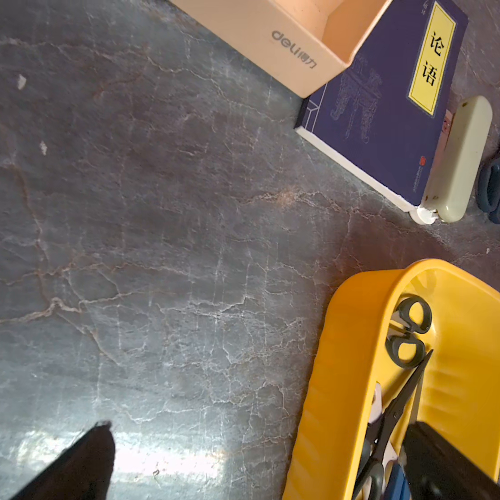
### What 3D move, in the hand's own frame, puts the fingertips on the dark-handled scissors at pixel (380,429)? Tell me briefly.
Shift 10 centimetres right, 14 centimetres down and 10 centimetres forward.

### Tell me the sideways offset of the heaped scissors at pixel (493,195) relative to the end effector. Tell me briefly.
26 centimetres right, approximately.

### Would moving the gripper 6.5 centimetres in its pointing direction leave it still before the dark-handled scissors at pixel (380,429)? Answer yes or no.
yes

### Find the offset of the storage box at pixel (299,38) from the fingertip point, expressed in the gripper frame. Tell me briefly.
About 2 centimetres right, 12 centimetres up and 14 centimetres forward.

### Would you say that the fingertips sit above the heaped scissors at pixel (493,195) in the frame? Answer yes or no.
No.

